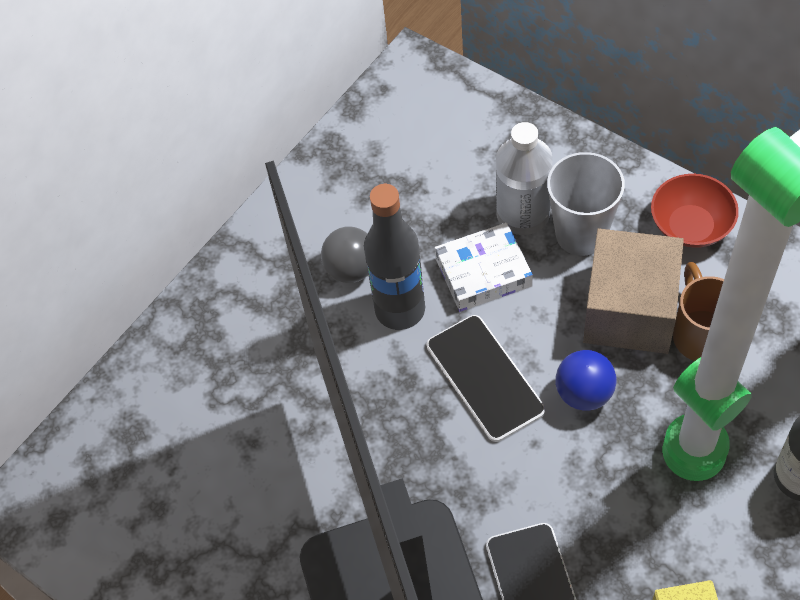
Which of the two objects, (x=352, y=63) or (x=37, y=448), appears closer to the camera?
(x=37, y=448)

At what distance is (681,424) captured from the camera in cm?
141.5

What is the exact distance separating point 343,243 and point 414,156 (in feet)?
0.652

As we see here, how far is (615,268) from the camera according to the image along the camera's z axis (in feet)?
4.806

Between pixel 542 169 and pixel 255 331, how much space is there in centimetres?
38.4

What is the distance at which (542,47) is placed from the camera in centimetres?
186.7

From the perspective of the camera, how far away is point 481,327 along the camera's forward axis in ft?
4.996

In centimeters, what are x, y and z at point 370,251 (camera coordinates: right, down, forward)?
(-3.2, -5.2, 141.9)

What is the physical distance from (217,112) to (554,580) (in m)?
0.674

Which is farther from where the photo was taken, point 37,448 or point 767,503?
point 37,448

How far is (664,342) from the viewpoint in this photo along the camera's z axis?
1.476m

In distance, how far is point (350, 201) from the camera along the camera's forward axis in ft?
5.366

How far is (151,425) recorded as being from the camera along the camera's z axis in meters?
1.498

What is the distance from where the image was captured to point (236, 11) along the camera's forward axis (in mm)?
1507

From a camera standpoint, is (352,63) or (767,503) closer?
(767,503)

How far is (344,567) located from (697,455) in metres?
0.391

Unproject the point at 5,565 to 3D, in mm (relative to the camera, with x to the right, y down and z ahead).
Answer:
(-507, 342, 1694)
